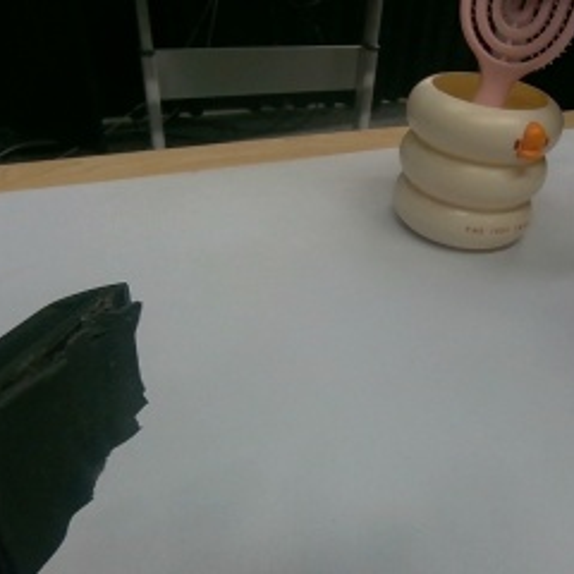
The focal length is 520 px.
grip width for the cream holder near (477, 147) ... 9.7 centimeters
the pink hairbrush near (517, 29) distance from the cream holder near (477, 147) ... 7.0 centimeters
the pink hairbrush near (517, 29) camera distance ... 30.5 centimeters
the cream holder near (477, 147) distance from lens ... 31.7 centimeters
